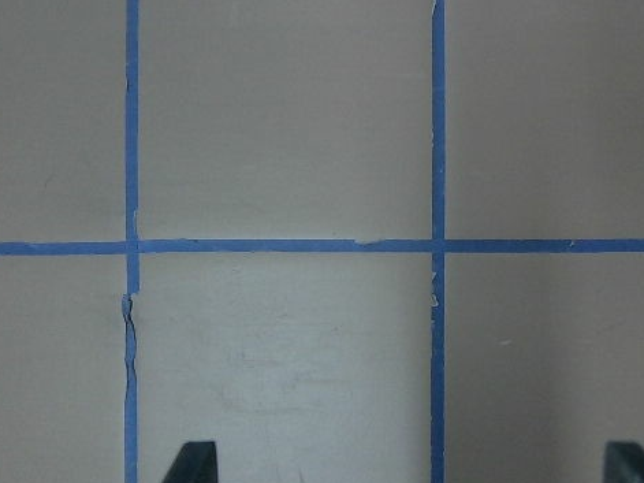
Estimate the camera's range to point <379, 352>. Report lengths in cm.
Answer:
49.5 centimetres
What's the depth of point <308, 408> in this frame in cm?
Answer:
50.2 centimetres
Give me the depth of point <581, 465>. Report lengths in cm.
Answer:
47.9 centimetres
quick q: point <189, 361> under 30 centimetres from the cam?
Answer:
no
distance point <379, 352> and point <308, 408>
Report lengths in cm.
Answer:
7.1 centimetres
